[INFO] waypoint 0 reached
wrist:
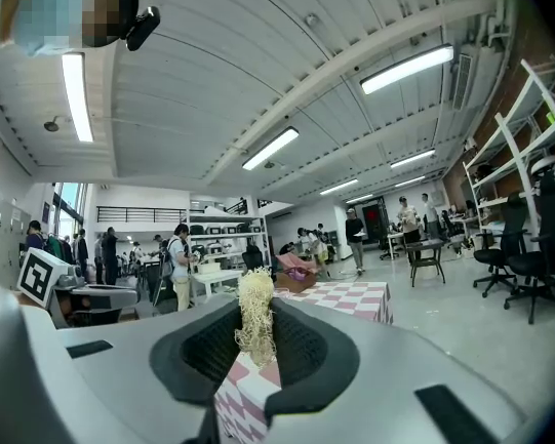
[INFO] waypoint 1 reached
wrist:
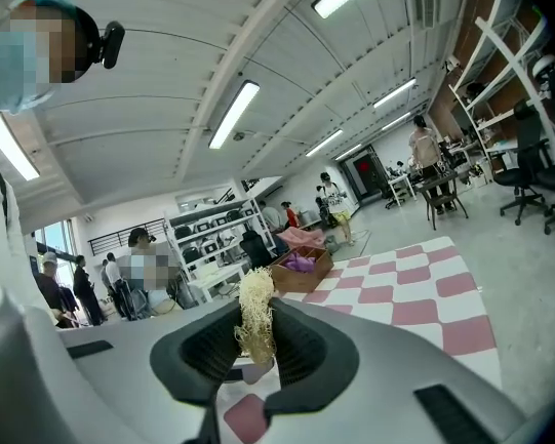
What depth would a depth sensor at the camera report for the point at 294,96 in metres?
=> 2.36 m
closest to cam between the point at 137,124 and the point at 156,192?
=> the point at 137,124
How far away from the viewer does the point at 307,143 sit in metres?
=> 4.40 m
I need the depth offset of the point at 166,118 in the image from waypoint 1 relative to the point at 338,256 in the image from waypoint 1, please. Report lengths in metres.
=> -1.37 m
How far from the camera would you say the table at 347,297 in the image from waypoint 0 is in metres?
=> 0.65 m
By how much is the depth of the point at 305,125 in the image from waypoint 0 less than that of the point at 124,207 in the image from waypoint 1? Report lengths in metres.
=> 2.68 m
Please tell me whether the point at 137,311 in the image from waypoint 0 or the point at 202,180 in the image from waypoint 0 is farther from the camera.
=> the point at 202,180 in the image from waypoint 0
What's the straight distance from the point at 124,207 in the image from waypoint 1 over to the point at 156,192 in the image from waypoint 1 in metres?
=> 5.01 m
